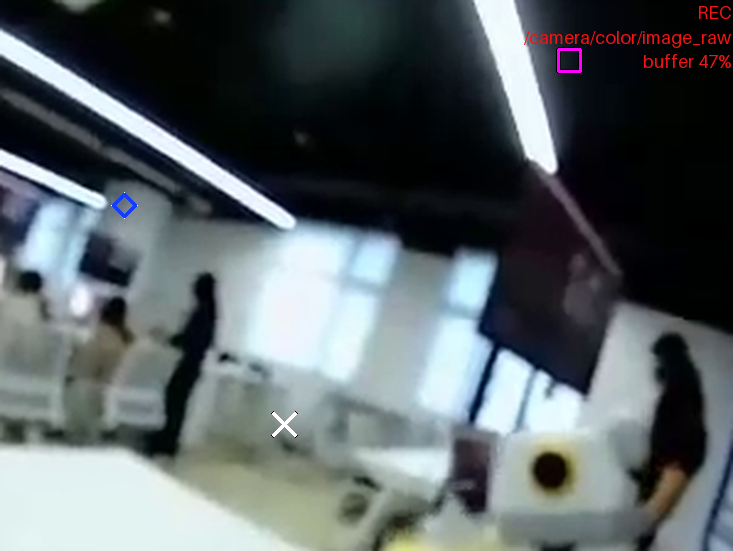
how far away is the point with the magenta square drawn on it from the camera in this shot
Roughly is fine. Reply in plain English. About 233 cm.
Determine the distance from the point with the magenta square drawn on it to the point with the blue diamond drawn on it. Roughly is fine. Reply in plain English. ~517 cm
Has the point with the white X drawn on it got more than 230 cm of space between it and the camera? yes
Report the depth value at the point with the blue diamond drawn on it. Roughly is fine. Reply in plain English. Estimated at 573 cm.
